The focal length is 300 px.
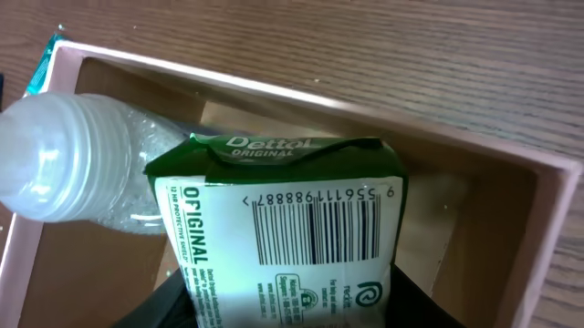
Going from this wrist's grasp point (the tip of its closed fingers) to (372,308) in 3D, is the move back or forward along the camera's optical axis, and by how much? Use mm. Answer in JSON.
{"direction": "back", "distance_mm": 27}

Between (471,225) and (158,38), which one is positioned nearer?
(471,225)

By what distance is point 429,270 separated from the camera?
16.3 cm

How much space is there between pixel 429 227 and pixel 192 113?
0.169 m

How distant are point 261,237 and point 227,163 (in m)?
0.018

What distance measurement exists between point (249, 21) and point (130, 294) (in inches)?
8.38

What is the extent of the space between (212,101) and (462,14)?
0.537 ft

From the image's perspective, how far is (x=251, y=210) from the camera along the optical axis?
0.203 feet

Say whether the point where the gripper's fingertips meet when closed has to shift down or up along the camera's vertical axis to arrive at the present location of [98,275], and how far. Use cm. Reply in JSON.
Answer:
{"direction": "down", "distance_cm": 3.3}

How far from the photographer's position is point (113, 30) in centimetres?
26.9

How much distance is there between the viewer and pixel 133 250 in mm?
196

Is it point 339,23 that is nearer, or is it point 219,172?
point 219,172

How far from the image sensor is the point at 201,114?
0.218m

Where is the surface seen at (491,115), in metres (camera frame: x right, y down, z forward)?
(0.107, -0.025, 0.156)

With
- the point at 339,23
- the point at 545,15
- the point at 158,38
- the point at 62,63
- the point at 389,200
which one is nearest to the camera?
the point at 389,200

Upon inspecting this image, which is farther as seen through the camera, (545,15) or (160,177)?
(545,15)

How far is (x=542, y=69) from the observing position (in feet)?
0.488

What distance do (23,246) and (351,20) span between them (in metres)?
0.213

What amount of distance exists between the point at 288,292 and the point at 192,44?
0.222m

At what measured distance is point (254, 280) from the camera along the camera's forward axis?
66mm

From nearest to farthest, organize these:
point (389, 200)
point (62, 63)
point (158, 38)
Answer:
point (389, 200)
point (62, 63)
point (158, 38)

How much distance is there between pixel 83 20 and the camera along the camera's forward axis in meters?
0.285

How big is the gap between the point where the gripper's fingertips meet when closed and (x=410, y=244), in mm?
101

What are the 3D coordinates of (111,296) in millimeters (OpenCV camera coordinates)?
(-115, 87, 190)

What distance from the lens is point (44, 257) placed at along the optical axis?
0.472 feet

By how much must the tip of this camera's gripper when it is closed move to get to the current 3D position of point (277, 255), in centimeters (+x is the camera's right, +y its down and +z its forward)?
(-0.2, -1.5, -3.1)

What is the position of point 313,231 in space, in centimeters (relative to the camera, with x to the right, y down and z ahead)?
(0.5, 1.5, 6.3)
